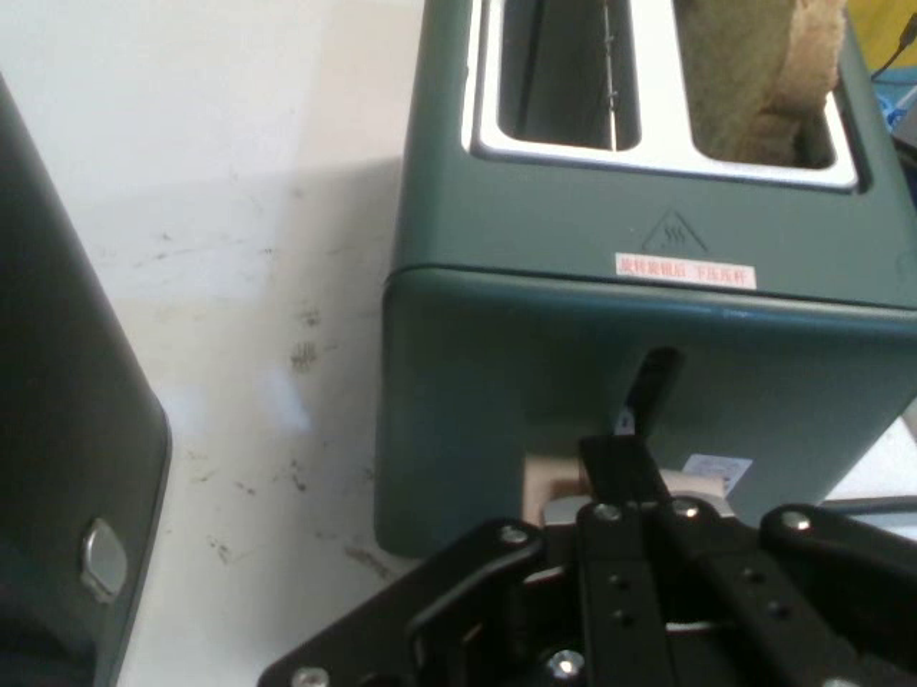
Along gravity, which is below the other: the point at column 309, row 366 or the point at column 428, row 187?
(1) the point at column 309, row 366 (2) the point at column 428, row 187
(1)
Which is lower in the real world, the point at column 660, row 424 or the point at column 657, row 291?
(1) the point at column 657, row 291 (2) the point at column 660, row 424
(2)
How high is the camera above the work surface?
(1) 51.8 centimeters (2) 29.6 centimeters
(2)
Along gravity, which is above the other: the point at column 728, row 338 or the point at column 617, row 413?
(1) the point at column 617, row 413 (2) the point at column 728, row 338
(2)
